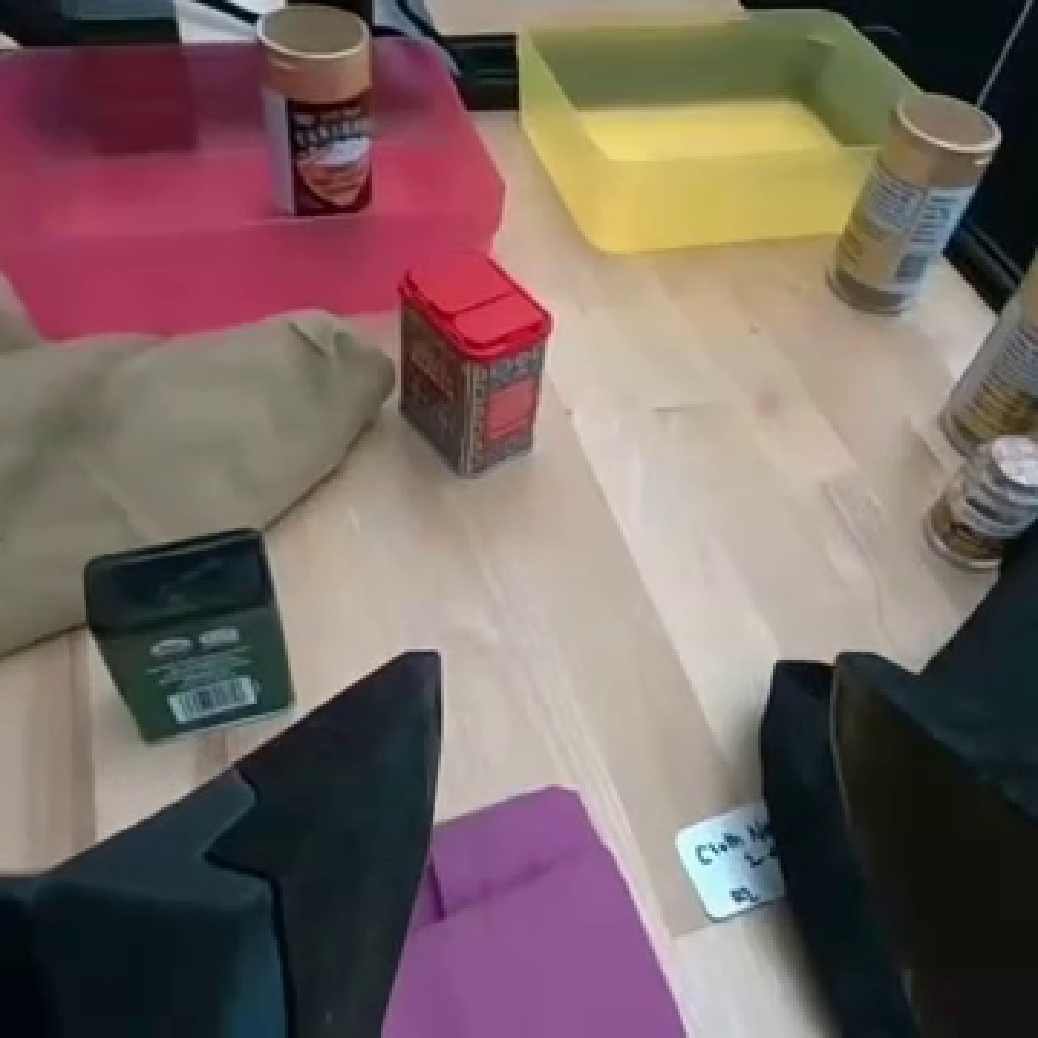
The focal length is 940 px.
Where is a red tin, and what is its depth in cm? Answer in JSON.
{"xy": [474, 356], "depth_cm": 39.4}
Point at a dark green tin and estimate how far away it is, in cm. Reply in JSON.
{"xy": [191, 635], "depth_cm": 30.8}
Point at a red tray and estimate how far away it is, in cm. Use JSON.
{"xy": [53, 203], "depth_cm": 53.8}
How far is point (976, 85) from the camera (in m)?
1.55
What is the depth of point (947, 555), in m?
0.46
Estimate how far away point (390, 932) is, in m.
0.08
